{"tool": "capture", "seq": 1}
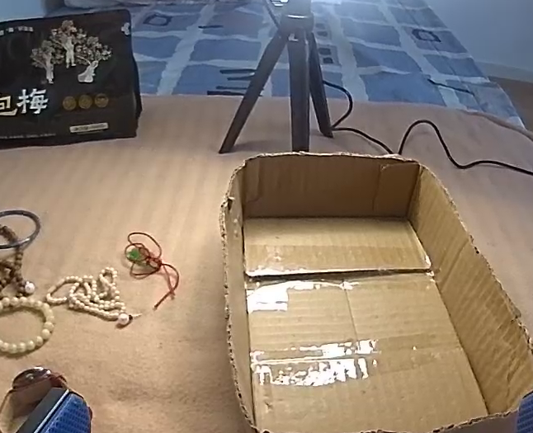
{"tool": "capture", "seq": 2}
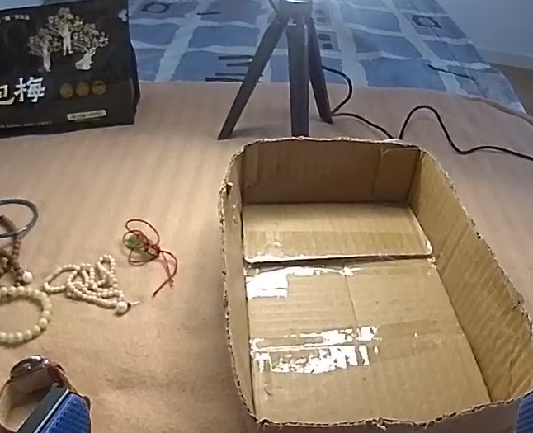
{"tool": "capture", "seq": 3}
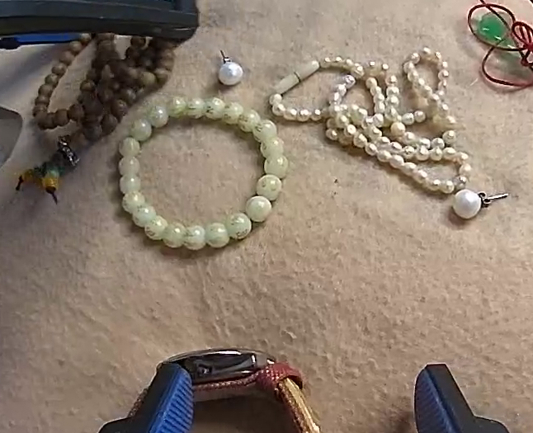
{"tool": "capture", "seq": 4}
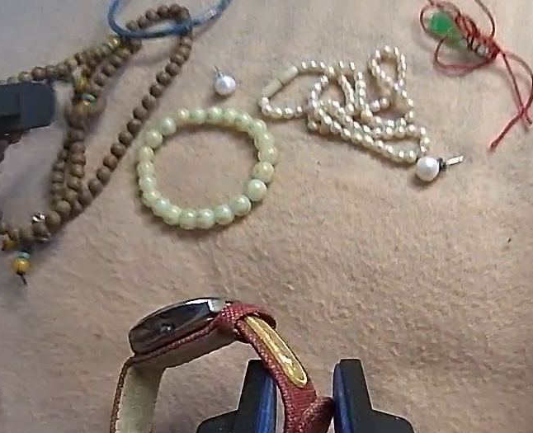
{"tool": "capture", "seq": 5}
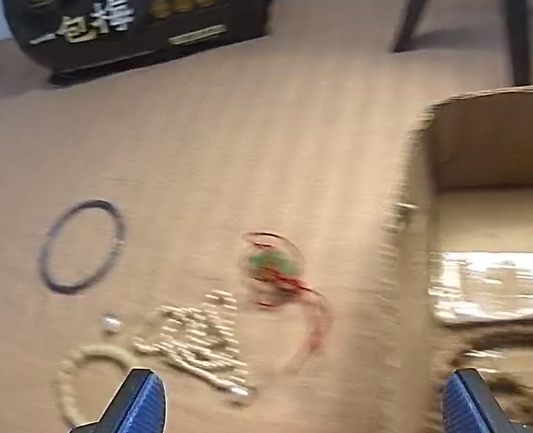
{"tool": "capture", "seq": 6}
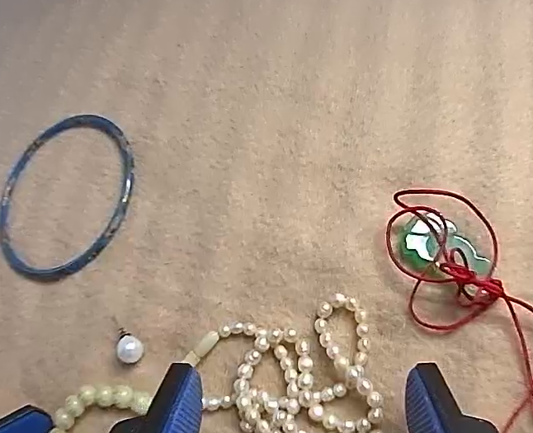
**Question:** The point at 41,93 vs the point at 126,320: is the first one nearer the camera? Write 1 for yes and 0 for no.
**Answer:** 0

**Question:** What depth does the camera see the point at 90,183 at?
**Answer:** 19.5 centimeters.

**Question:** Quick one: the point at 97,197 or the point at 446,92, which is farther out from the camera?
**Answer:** The point at 97,197.

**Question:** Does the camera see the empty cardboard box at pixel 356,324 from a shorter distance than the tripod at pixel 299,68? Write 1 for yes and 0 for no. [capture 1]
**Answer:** 1

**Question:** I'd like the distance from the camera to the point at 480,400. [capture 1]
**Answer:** 30.1 centimeters.

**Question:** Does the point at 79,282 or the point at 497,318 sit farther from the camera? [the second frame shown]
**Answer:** The point at 79,282.

